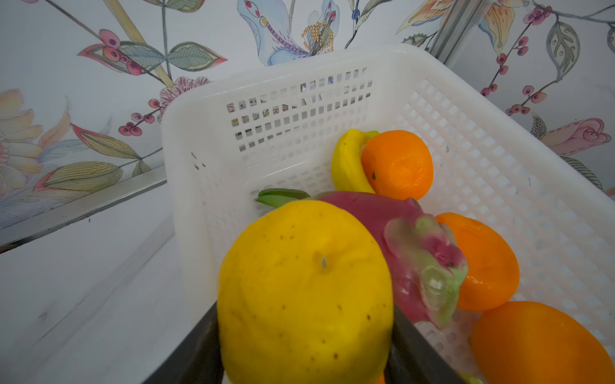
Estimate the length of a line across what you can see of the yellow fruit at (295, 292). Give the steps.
Physical size ≈ 6.1 cm
Edge pixels: (218, 292), (391, 292)
Size in the image = 391 − 218 = 173 px
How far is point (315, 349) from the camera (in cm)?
6.1
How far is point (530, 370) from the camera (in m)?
0.141
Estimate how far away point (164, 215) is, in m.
0.235
